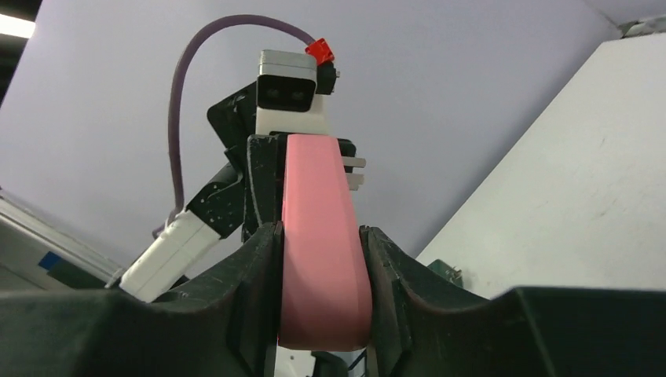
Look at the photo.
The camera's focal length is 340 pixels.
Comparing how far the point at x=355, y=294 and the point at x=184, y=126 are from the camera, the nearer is the point at x=355, y=294.
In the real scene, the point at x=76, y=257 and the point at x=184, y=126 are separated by 40 centimetres, point to point.
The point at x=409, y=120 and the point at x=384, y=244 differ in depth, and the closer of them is the point at x=384, y=244.
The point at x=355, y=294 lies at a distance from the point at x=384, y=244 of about 2 centimetres.
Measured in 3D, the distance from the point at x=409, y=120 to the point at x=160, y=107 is 51 centimetres.
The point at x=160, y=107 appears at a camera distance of 69 centimetres.
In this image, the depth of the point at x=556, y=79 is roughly 67 centimetres.
